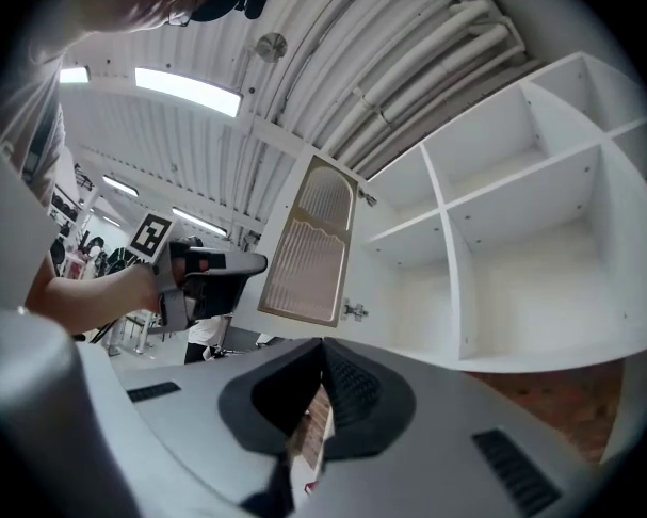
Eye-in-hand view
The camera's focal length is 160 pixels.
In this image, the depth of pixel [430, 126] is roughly 78 cm.
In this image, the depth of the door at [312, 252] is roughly 43 cm.
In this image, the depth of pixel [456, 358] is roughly 18 cm.
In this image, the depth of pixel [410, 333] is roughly 48 cm.
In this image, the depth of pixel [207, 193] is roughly 240 cm.
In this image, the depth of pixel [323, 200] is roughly 49 cm.
